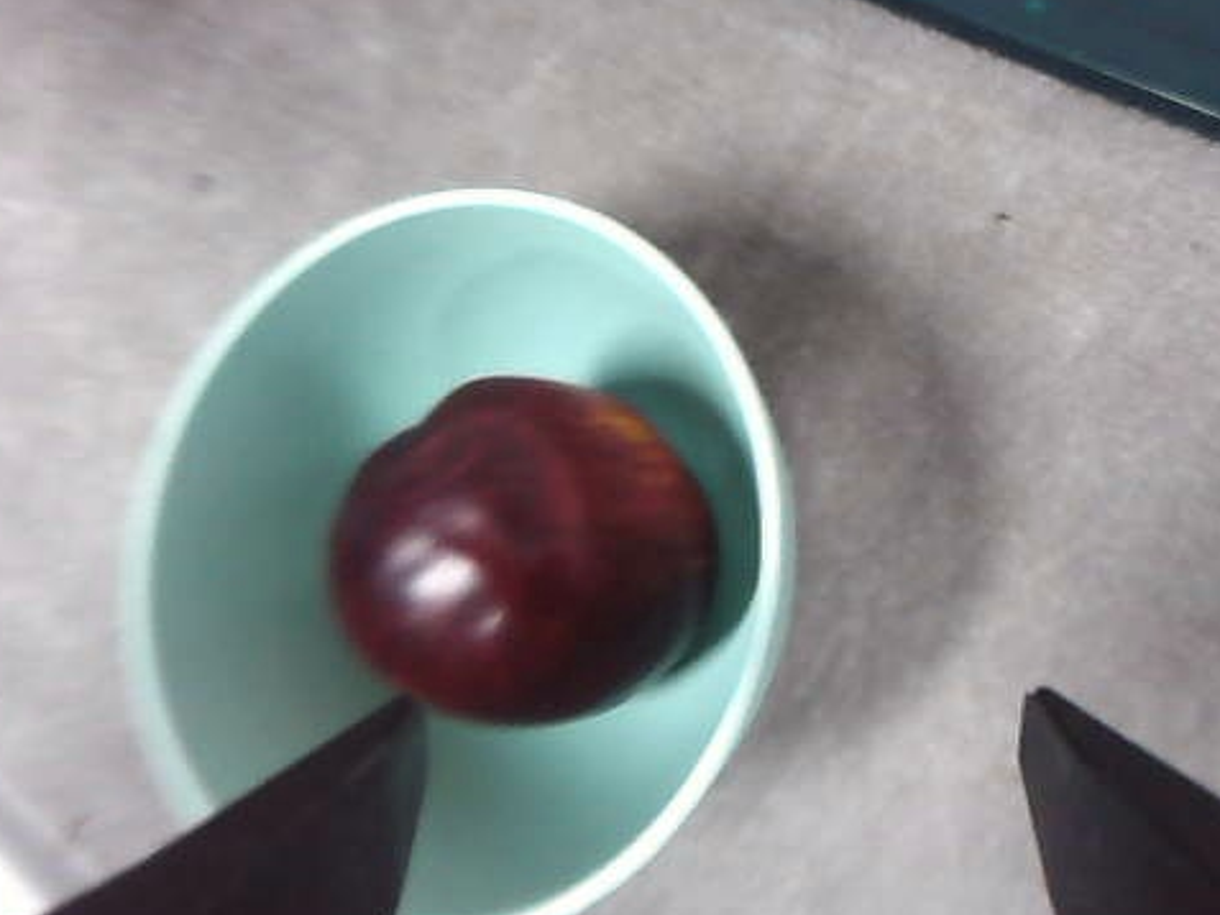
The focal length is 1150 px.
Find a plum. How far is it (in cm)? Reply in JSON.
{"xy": [525, 553], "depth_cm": 17.1}
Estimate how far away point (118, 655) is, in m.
0.28
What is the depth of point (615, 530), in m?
0.18
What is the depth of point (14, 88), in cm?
31.9
